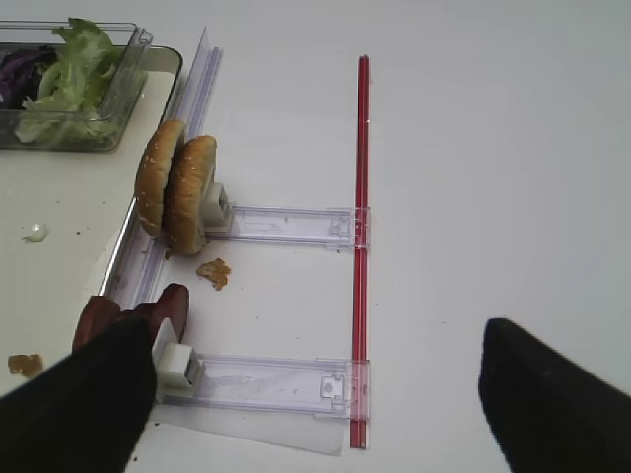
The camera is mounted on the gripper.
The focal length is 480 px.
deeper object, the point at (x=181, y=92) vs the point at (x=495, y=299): The point at (x=181, y=92)
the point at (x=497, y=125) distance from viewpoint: 0.458 m
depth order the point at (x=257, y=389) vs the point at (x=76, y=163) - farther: The point at (x=76, y=163)
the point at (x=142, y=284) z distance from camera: 0.355 m
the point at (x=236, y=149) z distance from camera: 0.441 m
